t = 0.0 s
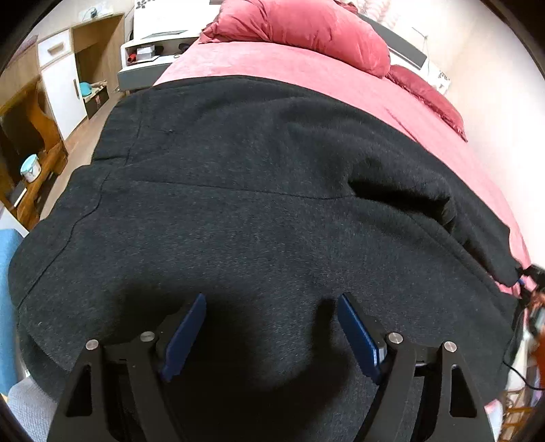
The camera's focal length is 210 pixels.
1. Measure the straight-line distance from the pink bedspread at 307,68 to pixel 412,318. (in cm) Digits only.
56.7
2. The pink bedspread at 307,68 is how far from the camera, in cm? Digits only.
40.2
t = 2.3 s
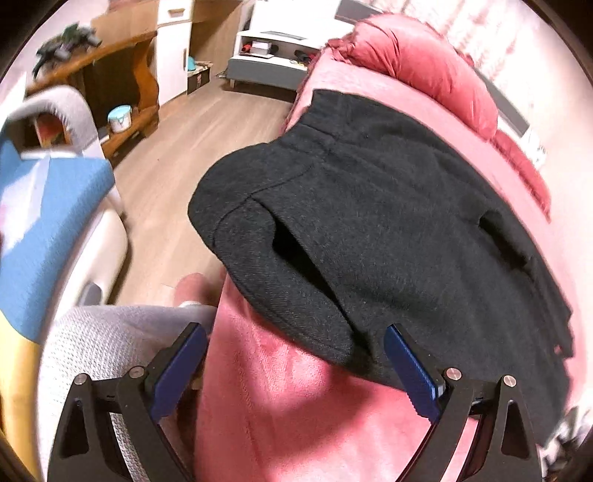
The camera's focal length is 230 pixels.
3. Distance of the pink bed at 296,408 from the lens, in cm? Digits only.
11.4
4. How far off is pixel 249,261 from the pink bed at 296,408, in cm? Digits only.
9.2
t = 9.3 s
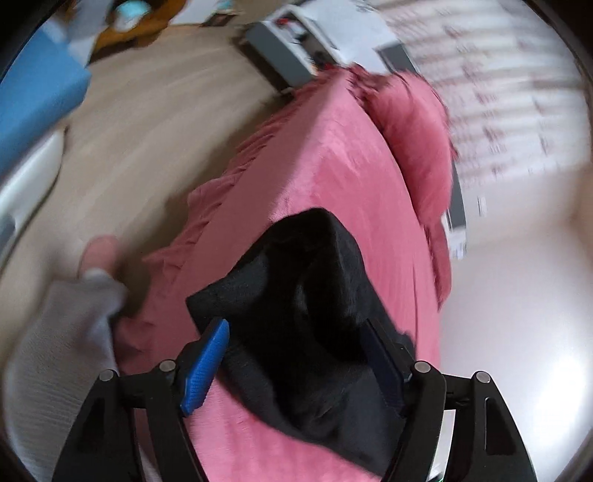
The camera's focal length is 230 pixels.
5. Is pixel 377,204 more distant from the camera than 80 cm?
no
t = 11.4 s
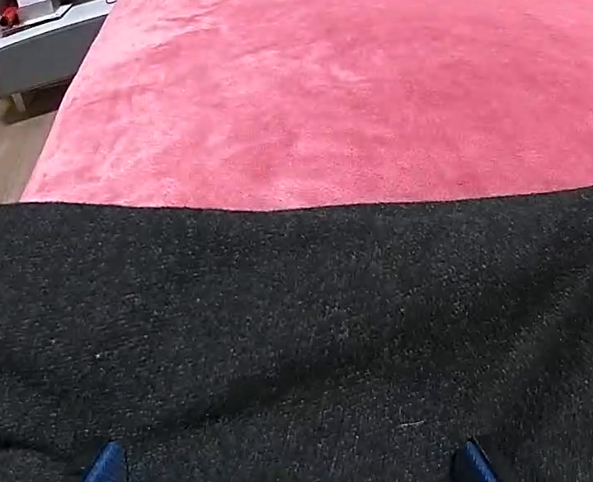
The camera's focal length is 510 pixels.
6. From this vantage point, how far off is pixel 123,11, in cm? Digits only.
44.8
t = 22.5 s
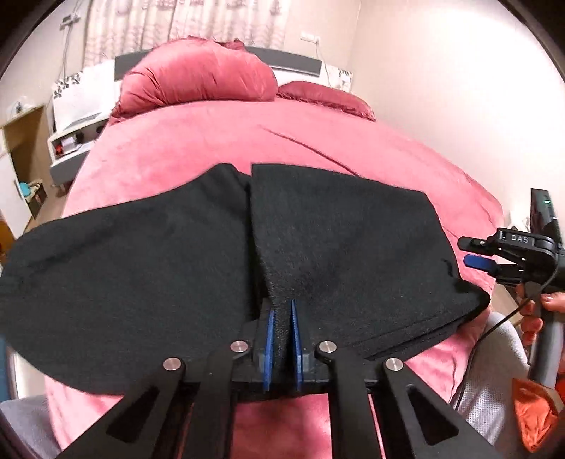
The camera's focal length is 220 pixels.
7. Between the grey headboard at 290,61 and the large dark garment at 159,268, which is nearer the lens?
large dark garment
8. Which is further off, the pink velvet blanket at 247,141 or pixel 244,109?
pixel 244,109
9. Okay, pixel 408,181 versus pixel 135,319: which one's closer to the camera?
pixel 135,319
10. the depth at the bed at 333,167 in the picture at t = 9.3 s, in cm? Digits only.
35.1
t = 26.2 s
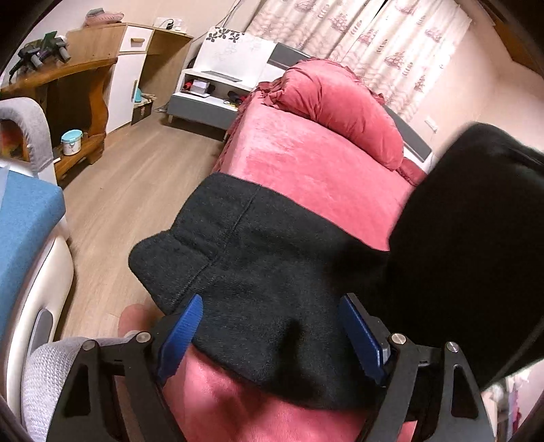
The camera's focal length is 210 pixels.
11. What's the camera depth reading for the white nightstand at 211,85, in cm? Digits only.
126.6
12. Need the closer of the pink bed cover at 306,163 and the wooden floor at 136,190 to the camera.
pink bed cover
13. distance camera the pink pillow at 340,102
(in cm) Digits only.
80.9
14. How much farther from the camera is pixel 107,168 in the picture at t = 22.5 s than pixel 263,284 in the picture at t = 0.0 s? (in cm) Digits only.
17.9
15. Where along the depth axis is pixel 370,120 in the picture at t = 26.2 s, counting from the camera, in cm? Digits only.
87.3
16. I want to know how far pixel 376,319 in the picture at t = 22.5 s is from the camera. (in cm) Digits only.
15.7
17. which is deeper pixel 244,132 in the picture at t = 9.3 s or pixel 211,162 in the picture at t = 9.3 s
pixel 244,132 in the picture at t = 9.3 s
